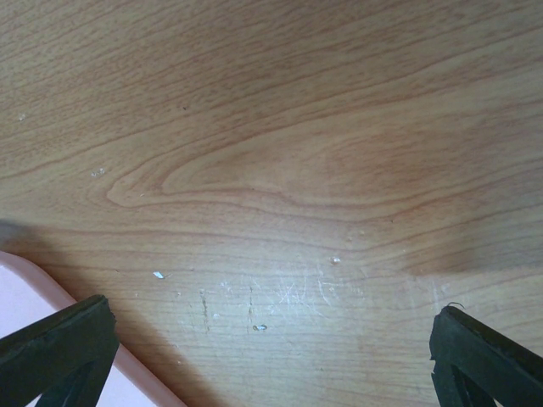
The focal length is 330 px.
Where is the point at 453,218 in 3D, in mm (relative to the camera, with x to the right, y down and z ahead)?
(56, 5, 102)

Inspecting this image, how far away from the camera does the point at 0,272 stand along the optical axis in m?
0.141

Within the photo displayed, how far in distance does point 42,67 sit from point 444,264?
15.8 cm

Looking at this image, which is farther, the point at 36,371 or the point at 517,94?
the point at 517,94

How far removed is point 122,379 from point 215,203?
0.306 feet

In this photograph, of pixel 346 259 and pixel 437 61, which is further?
pixel 346 259

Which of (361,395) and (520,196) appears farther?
(361,395)

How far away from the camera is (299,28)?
9.6 centimetres

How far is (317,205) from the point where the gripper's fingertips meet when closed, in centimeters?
4.0

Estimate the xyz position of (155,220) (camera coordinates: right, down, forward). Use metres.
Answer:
(-0.046, 0.007, 0.131)

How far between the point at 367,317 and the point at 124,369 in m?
0.108

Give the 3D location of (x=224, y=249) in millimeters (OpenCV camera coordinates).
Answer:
(-18, 18, 127)

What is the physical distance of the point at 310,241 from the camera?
117mm

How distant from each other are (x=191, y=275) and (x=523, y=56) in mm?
129

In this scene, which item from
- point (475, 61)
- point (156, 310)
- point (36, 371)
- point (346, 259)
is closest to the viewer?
point (36, 371)

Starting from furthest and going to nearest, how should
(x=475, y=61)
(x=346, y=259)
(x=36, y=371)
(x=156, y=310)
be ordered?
(x=156, y=310) > (x=346, y=259) > (x=475, y=61) > (x=36, y=371)

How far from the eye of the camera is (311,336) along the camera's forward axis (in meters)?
0.130

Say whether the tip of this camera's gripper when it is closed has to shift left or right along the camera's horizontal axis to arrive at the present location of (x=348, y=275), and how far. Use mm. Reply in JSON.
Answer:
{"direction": "right", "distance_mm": 26}

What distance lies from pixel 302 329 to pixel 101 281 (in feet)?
0.303

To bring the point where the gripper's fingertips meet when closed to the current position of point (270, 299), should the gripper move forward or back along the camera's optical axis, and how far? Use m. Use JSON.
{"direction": "forward", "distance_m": 0.034}

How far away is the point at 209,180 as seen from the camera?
11.9cm

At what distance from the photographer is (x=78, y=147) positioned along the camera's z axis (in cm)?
12.9

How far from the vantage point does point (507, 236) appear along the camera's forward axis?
0.100 meters

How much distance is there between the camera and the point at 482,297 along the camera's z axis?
4.26 inches

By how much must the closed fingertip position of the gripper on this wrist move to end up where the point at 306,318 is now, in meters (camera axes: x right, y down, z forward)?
(0.012, 0.011, 0.033)

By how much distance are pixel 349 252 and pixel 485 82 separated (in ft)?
0.210

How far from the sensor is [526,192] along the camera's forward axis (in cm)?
9.5
